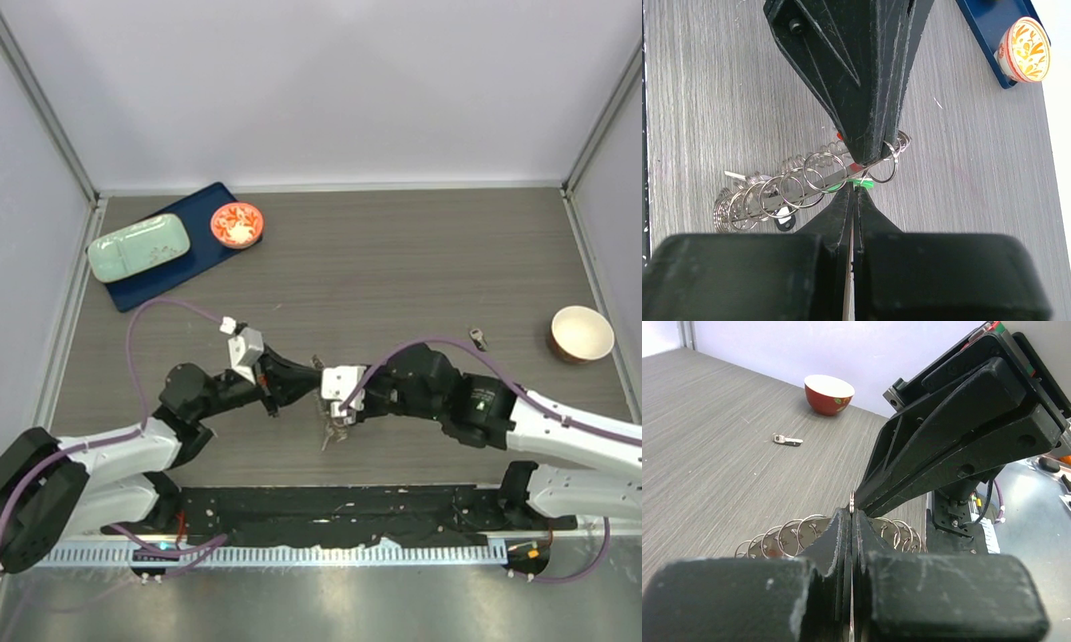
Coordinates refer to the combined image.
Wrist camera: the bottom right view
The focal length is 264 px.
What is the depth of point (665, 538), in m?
0.301
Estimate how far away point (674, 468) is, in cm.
38.1
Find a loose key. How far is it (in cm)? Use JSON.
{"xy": [788, 440], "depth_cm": 50.0}
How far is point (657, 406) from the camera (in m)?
0.484
